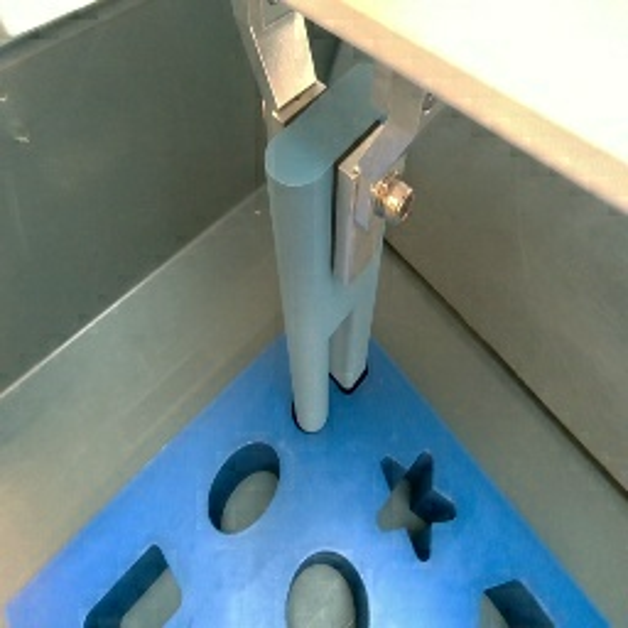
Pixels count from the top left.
The spot at column 84, row 317 and the spot at column 413, row 432 differ in depth, and the closer of them is the spot at column 413, row 432.
In terms of distance to the camera, between the spot at column 283, row 148 and the spot at column 599, row 388 the larger belongs to the spot at column 599, row 388.
In camera coordinates, the spot at column 62, row 128 has a depth of 256 mm.
The camera depth at the spot at column 79, row 219 is 286 mm.
The depth of the spot at column 165, row 428 is 287 mm.
